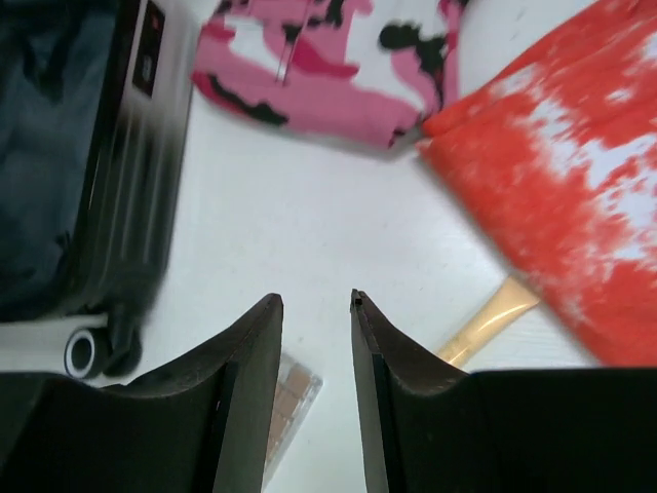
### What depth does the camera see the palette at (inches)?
Approx. 14.0 inches.

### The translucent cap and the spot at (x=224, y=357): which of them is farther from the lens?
I can't spot any translucent cap.

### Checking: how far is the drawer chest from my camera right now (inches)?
The camera can't see the drawer chest from here.

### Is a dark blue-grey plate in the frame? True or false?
False.

